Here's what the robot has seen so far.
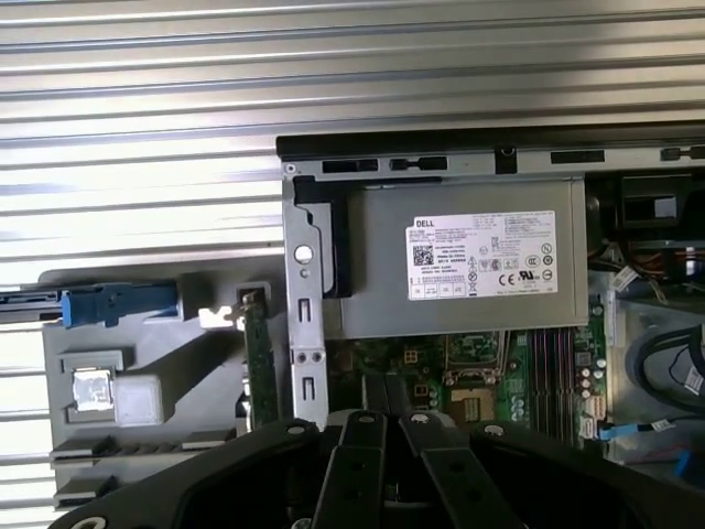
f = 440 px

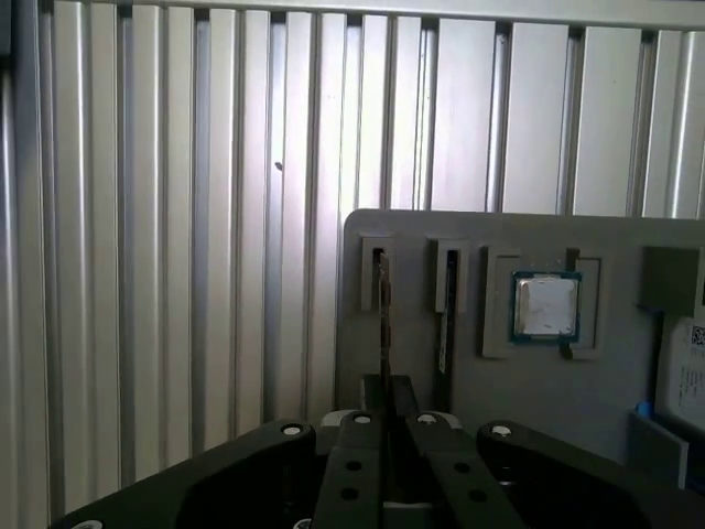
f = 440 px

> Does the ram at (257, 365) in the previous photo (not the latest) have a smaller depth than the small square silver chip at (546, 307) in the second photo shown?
no
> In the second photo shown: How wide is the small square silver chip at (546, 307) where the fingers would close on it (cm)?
3.5 cm
